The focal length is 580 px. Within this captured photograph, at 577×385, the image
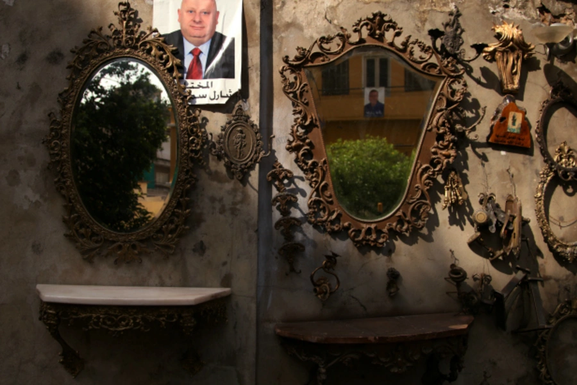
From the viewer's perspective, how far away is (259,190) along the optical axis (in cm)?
424

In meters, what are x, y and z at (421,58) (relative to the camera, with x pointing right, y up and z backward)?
(1.03, 1.03, -4.45)

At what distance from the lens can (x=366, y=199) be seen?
435 cm

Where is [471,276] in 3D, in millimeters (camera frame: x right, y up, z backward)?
(1406, -643, -4426)

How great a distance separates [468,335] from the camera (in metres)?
4.31

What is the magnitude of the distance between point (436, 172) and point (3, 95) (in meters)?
3.29

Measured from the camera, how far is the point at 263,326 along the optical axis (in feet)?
13.7

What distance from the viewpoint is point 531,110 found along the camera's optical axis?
4645 mm

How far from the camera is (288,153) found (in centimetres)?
432

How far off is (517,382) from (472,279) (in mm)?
852

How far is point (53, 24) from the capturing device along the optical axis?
4336 mm

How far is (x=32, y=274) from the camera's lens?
13.6 ft

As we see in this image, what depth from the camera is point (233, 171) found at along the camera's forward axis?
4.17m

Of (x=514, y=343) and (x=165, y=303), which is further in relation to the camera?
(x=514, y=343)

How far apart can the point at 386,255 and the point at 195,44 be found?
6.99 feet

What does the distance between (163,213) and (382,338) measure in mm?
1749

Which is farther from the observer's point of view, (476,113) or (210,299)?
(476,113)

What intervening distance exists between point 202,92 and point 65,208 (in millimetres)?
1303

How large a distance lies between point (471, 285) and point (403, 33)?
6.67 feet

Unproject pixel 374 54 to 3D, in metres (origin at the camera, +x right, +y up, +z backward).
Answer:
(0.66, 1.06, -4.43)

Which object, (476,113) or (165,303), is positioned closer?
(165,303)
